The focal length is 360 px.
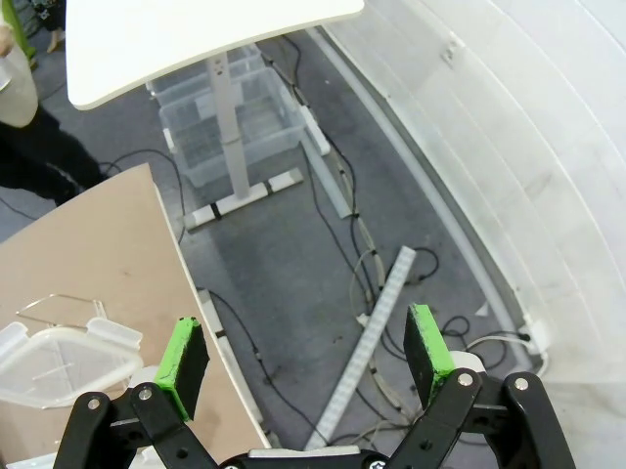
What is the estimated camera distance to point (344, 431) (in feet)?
3.773

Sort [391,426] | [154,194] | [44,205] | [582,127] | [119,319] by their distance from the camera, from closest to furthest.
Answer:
[119,319], [154,194], [582,127], [391,426], [44,205]

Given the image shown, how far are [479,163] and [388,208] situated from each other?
0.457 meters

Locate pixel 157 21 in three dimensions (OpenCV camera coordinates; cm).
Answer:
(-35.8, -49.3, 63.8)

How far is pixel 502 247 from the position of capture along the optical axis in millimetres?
1214

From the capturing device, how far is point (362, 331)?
1.288m

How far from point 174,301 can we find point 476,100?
108.0 centimetres

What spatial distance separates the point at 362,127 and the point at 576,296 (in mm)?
1187

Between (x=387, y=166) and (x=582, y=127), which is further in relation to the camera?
(x=387, y=166)

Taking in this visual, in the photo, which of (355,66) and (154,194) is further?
(355,66)

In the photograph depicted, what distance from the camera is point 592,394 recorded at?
95.1 centimetres

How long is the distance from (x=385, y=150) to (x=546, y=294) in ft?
3.095

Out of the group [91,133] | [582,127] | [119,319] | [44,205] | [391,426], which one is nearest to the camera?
[119,319]

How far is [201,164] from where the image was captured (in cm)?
137.5

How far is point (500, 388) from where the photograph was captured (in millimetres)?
89

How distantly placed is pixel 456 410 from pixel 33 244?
0.553 m

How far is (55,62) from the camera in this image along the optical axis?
1633 millimetres

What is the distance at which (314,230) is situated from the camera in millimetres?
1410

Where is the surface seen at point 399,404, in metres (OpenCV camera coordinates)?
(0.307, 0.608, 1.202)

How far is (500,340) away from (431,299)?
1.231ft

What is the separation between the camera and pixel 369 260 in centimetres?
139.3

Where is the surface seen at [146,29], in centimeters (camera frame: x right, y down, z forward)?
(-37.9, -46.8, 62.6)

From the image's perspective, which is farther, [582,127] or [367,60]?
[367,60]
